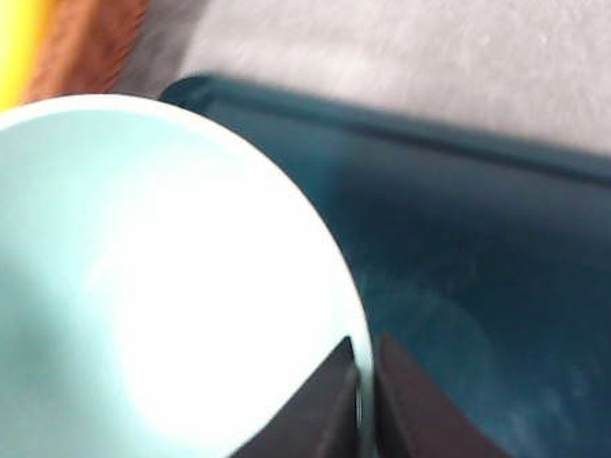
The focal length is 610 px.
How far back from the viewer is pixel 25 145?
0.482ft

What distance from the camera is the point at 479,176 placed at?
264 millimetres

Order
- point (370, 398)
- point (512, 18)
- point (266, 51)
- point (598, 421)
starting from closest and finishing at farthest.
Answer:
1. point (370, 398)
2. point (598, 421)
3. point (512, 18)
4. point (266, 51)

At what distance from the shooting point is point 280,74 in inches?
12.22

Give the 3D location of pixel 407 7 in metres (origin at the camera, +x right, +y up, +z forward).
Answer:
(0.050, 0.109, 0.295)

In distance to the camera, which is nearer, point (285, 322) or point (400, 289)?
point (285, 322)

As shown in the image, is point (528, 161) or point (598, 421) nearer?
point (598, 421)

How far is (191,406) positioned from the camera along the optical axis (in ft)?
0.571

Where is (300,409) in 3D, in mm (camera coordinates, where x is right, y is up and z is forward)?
(-1, -27, 93)

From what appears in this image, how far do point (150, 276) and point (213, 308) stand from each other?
20 mm

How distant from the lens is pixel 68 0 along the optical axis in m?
0.277

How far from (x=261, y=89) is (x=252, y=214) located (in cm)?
15.9

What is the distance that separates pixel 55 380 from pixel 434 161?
17.3 centimetres

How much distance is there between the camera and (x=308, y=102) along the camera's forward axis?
0.972 feet

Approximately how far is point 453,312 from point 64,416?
151mm

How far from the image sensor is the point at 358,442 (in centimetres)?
10.9

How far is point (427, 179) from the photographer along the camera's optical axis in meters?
0.272

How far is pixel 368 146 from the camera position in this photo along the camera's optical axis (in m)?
0.284

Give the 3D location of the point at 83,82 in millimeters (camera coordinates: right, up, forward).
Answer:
(-106, 71, 307)

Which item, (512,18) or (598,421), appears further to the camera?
(512,18)

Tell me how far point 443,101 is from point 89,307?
0.584 ft

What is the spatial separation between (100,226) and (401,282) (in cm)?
13.7

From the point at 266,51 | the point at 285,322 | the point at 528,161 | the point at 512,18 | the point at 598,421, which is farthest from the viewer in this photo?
the point at 266,51
